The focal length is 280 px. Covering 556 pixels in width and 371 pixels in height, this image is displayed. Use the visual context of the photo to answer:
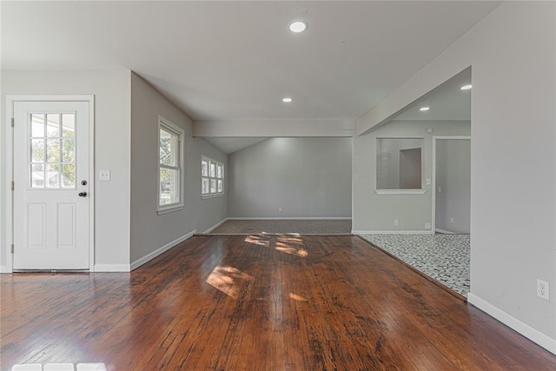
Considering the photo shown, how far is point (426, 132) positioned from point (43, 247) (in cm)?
679

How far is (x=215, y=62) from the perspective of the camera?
10.0ft

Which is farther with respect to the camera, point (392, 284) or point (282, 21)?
point (392, 284)

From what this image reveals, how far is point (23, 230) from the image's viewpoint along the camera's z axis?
3293mm

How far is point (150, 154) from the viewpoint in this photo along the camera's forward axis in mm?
3875

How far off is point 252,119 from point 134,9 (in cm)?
367

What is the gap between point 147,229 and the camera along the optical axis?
375 cm

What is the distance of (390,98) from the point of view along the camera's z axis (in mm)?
4152

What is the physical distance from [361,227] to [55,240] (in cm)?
519

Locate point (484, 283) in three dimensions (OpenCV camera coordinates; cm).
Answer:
(167, 79, 225)

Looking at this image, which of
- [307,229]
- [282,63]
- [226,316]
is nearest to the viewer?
[226,316]

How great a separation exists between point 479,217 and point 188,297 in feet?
8.53

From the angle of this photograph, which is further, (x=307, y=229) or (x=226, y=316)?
(x=307, y=229)

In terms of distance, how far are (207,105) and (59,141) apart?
7.06 feet

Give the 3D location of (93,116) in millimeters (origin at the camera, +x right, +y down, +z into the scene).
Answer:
(-2187, -813, 3301)

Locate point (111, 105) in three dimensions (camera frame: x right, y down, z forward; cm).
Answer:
(-198, -95, 331)

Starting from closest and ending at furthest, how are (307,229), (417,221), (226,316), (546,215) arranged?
(546,215) < (226,316) < (417,221) < (307,229)

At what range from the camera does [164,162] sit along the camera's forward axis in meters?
4.55

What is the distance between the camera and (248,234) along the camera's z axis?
5.98 meters

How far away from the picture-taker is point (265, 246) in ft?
15.7

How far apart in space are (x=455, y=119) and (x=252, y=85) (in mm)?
4524

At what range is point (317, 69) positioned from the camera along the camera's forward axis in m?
3.22

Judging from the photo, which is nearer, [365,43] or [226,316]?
[226,316]
